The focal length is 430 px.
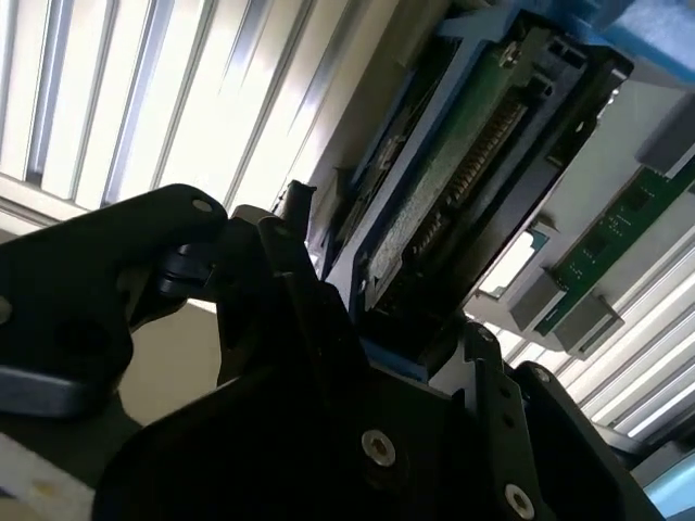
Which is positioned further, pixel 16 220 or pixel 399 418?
pixel 16 220

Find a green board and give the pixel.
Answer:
(437, 168)

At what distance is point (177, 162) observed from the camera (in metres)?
0.23

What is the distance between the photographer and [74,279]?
71 millimetres

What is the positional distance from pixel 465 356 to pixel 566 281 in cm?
16.4

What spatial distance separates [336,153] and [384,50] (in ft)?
0.18

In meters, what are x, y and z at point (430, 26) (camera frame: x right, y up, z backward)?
(0.034, 0.092, -0.169)

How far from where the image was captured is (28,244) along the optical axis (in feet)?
0.24

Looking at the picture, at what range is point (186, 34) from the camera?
202 mm

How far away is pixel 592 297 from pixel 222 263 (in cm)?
23.7

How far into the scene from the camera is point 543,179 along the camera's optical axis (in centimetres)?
7.7

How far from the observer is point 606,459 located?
90mm

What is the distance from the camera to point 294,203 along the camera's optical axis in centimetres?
13.2

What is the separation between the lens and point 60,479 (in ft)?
0.18

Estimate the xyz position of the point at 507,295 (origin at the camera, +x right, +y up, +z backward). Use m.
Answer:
(0.098, -0.022, -0.258)

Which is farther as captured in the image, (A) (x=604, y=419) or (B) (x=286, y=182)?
(A) (x=604, y=419)

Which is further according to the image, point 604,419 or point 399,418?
point 604,419

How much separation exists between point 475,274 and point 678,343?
0.29m
